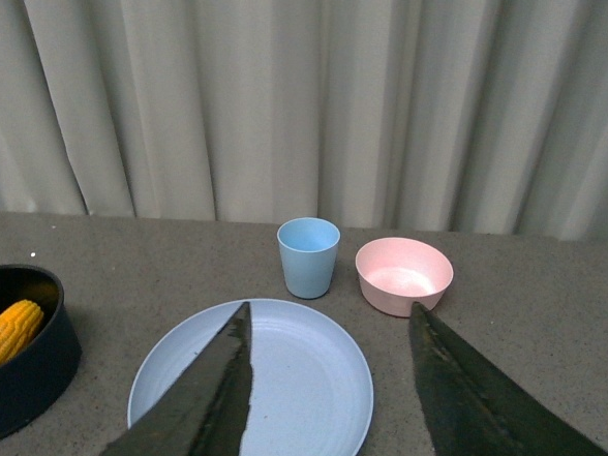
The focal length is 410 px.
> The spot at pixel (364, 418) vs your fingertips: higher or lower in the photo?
lower
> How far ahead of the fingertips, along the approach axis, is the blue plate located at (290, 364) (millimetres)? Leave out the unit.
223
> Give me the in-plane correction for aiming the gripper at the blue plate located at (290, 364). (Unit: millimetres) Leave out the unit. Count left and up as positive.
[+8, -279]
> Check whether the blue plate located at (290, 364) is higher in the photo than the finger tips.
nope
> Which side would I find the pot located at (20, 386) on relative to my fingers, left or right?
left
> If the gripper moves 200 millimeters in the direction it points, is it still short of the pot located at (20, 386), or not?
nope
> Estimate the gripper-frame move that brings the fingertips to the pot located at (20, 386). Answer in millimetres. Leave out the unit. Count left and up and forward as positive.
[+246, -237, +161]
